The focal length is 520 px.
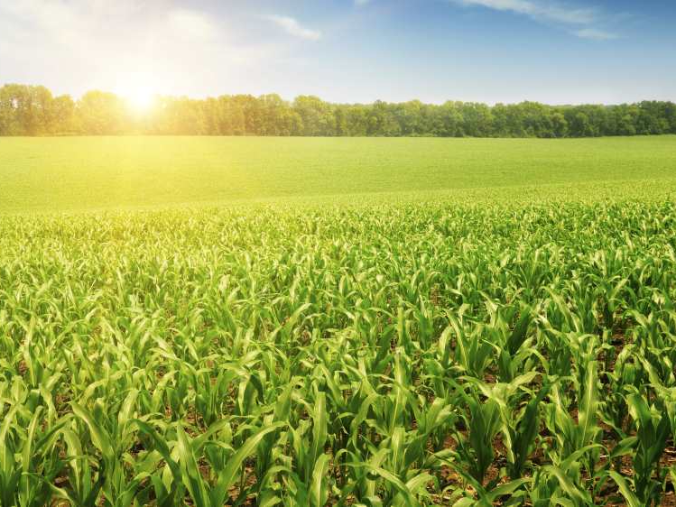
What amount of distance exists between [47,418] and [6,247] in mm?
9311

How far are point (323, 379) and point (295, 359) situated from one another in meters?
0.66

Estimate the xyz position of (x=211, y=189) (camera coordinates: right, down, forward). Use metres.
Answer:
(-10.50, -5.28, 42.33)

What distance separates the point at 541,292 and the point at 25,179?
48566mm

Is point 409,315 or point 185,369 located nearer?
point 185,369

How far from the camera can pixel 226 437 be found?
246 centimetres

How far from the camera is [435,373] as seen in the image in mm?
3238

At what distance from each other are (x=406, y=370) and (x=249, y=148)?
224 feet

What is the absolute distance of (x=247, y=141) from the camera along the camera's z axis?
77.8 metres

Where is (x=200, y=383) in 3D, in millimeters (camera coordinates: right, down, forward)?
(-854, 811, 3168)

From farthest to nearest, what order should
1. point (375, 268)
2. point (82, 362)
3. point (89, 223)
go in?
point (89, 223), point (375, 268), point (82, 362)

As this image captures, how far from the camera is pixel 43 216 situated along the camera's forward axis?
19.9 meters

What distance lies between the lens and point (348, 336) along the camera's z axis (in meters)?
3.97

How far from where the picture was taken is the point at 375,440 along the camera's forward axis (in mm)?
3104

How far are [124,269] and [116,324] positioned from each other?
338cm

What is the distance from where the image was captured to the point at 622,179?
4425cm

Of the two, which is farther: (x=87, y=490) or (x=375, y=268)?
(x=375, y=268)

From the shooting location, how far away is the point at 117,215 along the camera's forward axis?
19.1 metres

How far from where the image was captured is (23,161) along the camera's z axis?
52569 mm

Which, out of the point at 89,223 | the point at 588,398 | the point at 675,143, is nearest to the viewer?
the point at 588,398

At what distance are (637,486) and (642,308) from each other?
8.92ft

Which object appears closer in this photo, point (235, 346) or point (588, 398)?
point (588, 398)

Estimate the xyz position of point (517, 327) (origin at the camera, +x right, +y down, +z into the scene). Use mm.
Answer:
(1371, 571, 4049)
